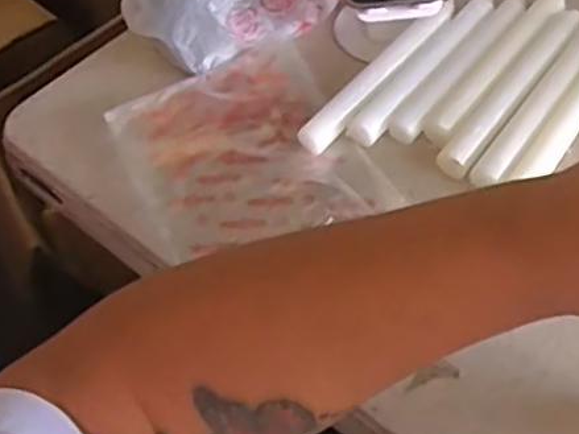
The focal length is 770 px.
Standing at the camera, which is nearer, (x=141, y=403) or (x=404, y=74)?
(x=141, y=403)

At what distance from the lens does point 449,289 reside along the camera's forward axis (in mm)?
282

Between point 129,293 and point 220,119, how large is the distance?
0.281m

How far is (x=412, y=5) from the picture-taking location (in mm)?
568

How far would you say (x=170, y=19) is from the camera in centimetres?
59.2

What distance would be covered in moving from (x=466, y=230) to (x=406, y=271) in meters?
0.027

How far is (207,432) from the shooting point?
1.010 feet

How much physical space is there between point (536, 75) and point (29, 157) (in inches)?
15.38

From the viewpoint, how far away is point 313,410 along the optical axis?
1.004 feet

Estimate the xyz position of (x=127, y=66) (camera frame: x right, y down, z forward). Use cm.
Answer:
(-13.1, -12.3, 62.1)

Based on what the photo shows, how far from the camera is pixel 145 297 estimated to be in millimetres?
323

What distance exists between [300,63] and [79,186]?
19.4cm

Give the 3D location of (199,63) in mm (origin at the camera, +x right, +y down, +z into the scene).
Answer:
(-71, -122, 606)

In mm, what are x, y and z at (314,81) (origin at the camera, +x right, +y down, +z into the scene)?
(20, -108, 604)

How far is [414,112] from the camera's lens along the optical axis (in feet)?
1.836

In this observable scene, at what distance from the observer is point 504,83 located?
56.5cm

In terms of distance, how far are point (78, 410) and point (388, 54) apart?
39.1 cm

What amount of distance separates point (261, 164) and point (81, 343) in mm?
254

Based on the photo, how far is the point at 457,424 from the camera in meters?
0.439
